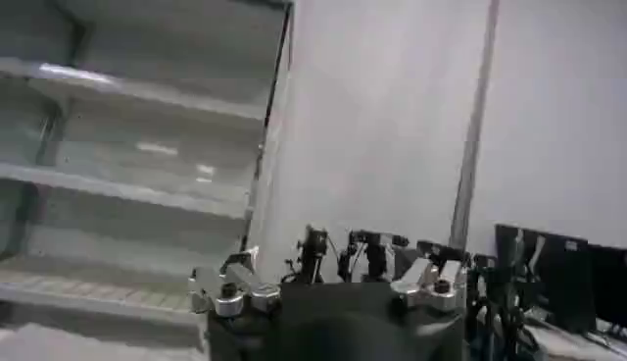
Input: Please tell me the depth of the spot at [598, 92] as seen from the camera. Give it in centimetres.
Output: Approximately 178.6 cm.
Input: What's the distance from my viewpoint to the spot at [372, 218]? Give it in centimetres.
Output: Somewhere near 167.3 cm.
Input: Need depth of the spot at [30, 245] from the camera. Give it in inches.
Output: Looks like 52.1 in.
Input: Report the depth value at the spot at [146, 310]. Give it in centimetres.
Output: Its depth is about 103.5 cm.
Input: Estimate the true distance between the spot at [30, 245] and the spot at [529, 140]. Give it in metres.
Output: That's roughly 2.439 m.
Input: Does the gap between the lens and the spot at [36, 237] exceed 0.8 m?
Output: yes
